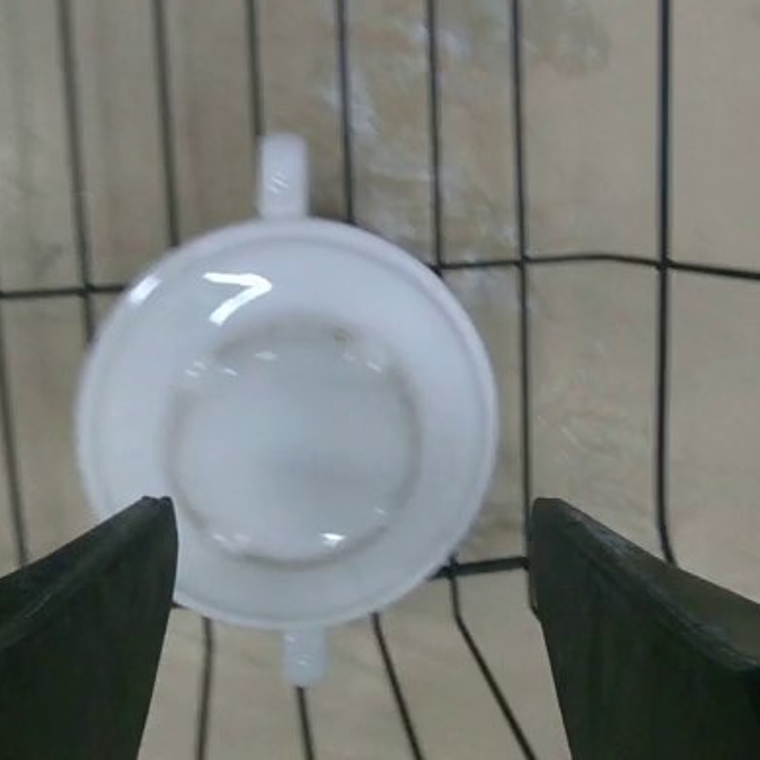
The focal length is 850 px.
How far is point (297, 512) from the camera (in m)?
0.212
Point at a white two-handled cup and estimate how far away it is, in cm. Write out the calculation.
Pixel: (290, 407)
Edges: (145, 272), (434, 569)
Span in the image = √((434 − 145)² + (569 − 272)²) = 414 px
True span ≈ 10.3 cm
Distance = focal length × true span / span in the image = 850 × 10.3 / 414 = 21.1 cm
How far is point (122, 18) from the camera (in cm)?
25.7
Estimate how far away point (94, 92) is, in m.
0.259
